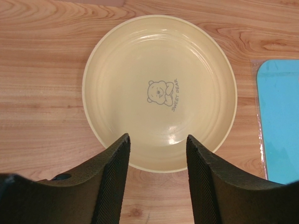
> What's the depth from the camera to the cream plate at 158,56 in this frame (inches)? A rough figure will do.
11
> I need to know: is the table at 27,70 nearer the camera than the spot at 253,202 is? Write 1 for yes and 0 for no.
0
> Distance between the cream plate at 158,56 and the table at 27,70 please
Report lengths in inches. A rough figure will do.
6
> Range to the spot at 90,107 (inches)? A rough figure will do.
10
